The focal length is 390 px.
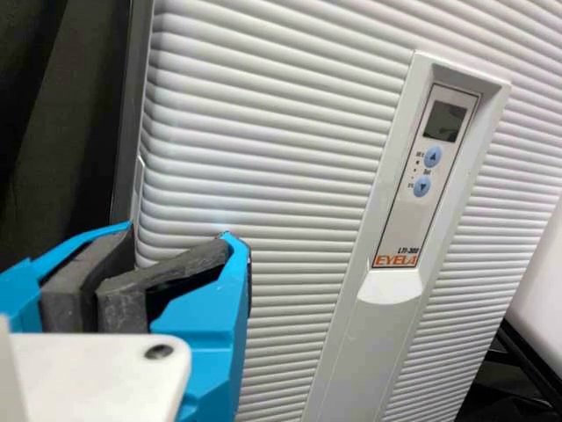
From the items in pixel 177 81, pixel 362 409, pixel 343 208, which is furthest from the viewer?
pixel 362 409

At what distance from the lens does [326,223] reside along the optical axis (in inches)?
8.22

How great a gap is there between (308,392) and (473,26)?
22.8 centimetres

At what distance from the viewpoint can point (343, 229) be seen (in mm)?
215

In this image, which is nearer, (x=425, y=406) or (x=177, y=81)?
(x=177, y=81)

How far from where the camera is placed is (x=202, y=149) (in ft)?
0.553

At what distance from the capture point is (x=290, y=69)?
0.169 m

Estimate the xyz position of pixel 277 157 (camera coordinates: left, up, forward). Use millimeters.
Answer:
(0, 23, 184)

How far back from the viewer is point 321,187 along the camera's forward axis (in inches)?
7.83

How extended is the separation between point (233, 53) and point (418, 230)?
0.497 ft

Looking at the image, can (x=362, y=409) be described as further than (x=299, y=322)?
Yes

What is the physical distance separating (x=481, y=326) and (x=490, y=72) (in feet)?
0.624

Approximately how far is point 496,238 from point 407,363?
4.18 inches

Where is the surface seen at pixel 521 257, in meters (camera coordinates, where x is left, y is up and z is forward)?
(-0.177, -0.036, 0.289)

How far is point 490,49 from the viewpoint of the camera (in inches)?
8.13

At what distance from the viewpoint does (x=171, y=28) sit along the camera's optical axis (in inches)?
5.84

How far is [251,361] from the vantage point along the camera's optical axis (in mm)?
225

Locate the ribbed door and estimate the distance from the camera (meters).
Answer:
[272, 176], 0.186 meters
